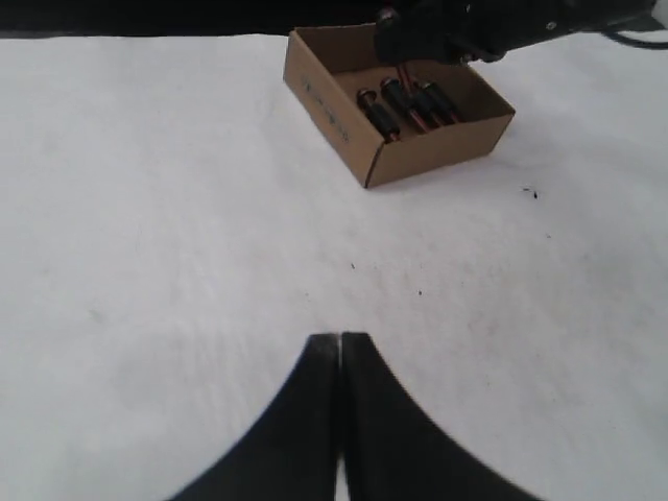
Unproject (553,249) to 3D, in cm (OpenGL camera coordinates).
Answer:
(18.1, -1.8, -42.8)

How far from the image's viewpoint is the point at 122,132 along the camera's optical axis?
0.404 m

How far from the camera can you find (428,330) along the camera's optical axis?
0.349 metres

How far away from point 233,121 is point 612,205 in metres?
0.354

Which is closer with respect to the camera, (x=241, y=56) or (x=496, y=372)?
(x=496, y=372)

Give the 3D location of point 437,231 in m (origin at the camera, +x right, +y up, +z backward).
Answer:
(0.082, -0.002, -0.411)

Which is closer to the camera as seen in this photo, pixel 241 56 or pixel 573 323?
pixel 573 323

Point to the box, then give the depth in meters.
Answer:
[344, 104], 0.412 meters

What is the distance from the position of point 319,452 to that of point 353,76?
487mm

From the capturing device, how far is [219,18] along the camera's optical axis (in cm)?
54.9

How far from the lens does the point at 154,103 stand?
0.433 m

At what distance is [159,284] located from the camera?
0.326m

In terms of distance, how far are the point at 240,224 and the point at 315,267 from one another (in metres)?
0.063

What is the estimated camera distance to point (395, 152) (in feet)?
1.326

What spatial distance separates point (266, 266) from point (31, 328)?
0.140m

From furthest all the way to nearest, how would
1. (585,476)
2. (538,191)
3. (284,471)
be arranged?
(538,191) > (585,476) > (284,471)

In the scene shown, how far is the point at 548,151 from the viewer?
0.516 meters

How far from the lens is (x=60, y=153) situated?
377 mm
